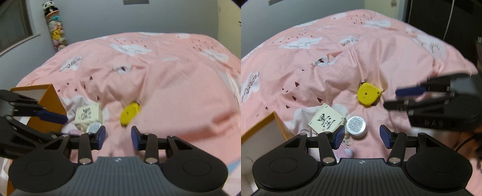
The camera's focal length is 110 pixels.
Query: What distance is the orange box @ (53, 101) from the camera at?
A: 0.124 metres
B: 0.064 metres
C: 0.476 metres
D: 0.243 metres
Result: D
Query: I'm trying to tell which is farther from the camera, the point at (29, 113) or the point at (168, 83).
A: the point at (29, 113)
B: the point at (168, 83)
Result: B
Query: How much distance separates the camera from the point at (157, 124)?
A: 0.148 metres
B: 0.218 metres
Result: A
